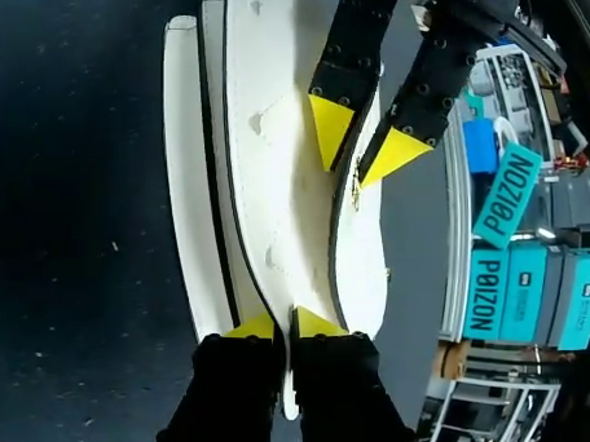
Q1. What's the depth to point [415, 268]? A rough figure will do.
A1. approx. 337 mm

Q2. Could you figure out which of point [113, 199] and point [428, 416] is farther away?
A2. point [428, 416]

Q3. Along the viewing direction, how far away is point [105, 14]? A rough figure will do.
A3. approx. 77 mm

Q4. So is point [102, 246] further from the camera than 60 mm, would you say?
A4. yes

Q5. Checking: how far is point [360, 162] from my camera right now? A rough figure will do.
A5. approx. 131 mm

